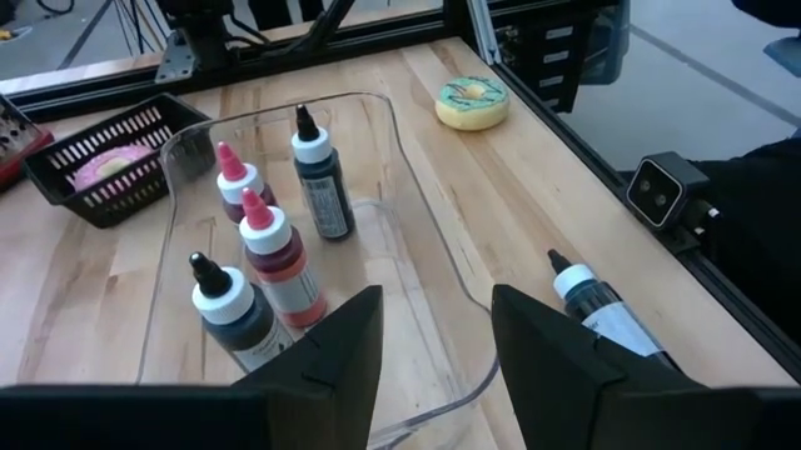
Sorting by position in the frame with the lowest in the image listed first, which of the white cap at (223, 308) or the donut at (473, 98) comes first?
The white cap

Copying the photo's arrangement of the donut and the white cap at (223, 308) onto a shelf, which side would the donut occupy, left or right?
Right

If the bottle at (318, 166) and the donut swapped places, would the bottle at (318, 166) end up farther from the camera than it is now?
Yes

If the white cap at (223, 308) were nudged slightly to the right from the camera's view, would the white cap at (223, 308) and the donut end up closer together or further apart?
Closer together

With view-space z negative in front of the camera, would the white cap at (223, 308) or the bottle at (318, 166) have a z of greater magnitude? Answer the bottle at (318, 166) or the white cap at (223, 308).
The bottle

